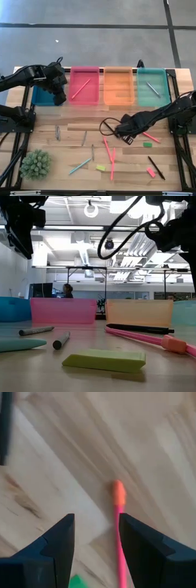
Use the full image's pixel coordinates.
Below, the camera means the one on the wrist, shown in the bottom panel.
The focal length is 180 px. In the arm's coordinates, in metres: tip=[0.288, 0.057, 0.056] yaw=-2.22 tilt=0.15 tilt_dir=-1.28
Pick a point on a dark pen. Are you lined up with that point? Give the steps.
Dark pen: pixel (5, 427)
Spot straight below the gripper: (87, 493)
Offset right in the picture ≈ -0.071 m
Offset up in the picture ≈ 0.060 m
Picture right, in the arm's axes = (cos(yaw), sin(yaw)) = (cos(-2.22), sin(-2.22)) = (-0.605, -0.797)
Picture up, in the arm's axes = (-sin(yaw), cos(yaw)) = (0.797, -0.605)
Move = offset right × picture right + offset up × picture up = -0.071 × (-0.605, -0.797) + 0.060 × (0.797, -0.605) = (0.091, 0.020) m
New position = tip + move = (0.288, 0.057) + (0.091, 0.020) = (0.379, 0.077) m
Distance to move = √(0.091² + 0.020²) = 0.093 m
Lined up (within 0.02 m)? 0.093 ≥ 0.02, so no
